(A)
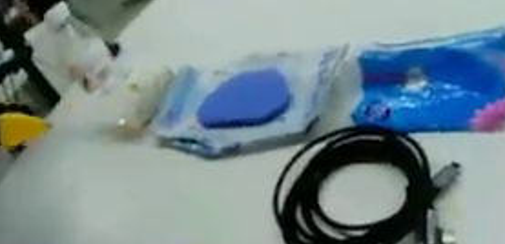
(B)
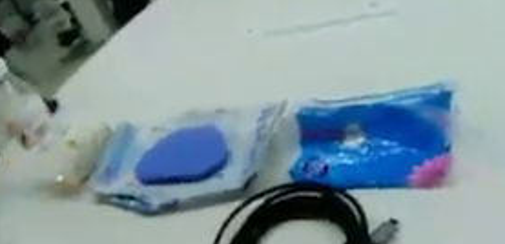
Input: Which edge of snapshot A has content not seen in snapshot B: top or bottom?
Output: bottom
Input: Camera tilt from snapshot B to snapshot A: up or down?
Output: down
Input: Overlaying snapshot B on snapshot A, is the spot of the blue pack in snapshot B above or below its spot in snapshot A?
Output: below
